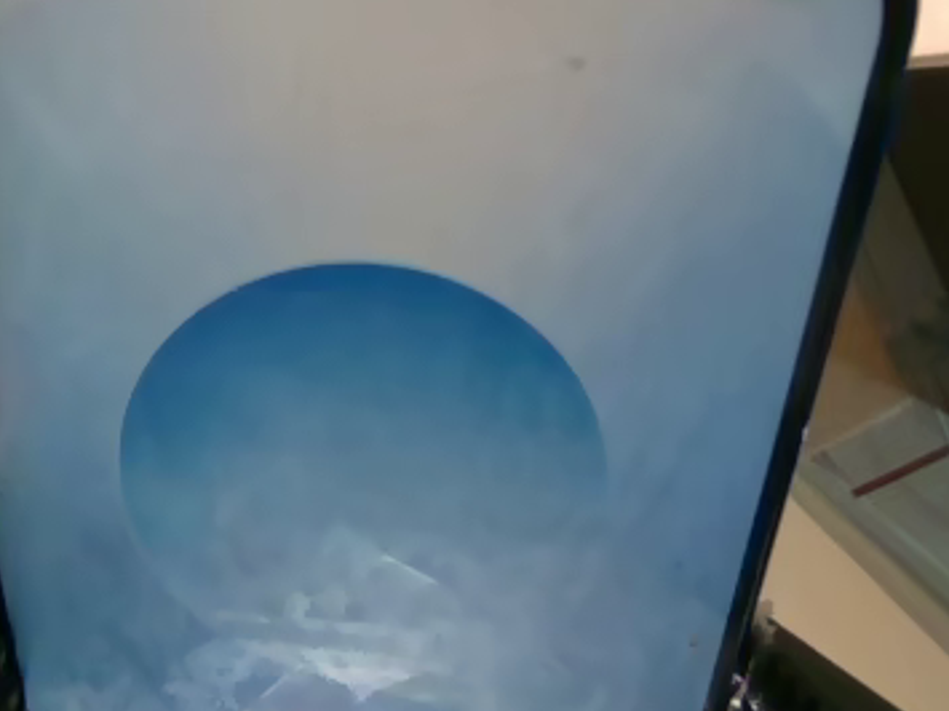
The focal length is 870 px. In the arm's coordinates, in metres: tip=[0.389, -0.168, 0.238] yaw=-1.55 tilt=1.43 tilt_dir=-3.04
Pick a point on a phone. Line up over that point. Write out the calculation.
Phone: at (386, 153)
Spot straight below the gripper: (363, 653)
Gap right in the picture ≈ 0.030 m
Gap up in the picture ≈ 0.010 m
Picture right, in the arm's axes = (cos(yaw), sin(yaw)) = (cos(-1.55), sin(-1.55)) = (0.021, -1.000)
Picture up, in the arm's axes = (-sin(yaw), cos(yaw)) = (1.000, 0.021)
Move = gap right * picture right + gap up * picture up = 0.030 * (0.021, -1.000) + 0.010 * (1.000, 0.021) = (0.011, -0.030) m
New position = tip + move = (0.389, -0.168) + (0.011, -0.030) = (0.400, -0.198) m
Length of the move = sqrt(0.011^2 + (-0.030)^2) = 0.032 m
Already lined up (within 0.02 m)? 0.032 >= 0.02, so no
